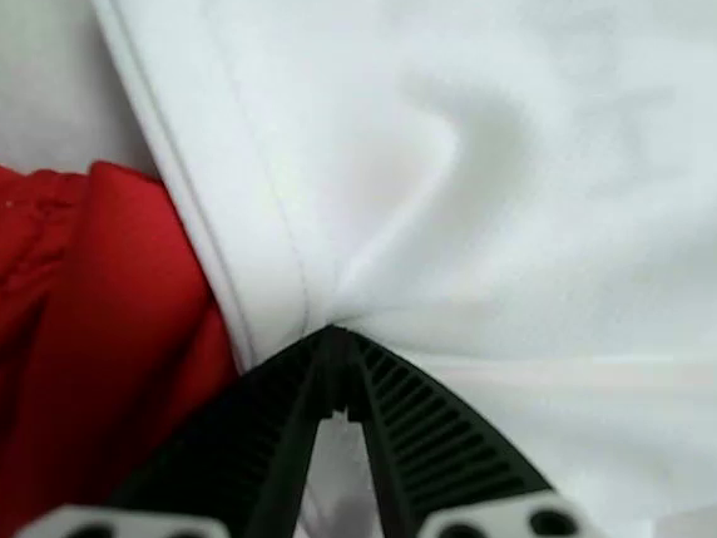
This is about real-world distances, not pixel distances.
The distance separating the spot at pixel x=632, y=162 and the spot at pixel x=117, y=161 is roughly 11.8 centimetres.
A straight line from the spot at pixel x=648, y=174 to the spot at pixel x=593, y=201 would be 1.5 centimetres long.
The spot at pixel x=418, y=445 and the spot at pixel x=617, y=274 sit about 7.7 centimetres from each other.
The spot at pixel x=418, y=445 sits 9.4 centimetres from the camera.
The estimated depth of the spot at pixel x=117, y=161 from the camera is 12.1 centimetres.
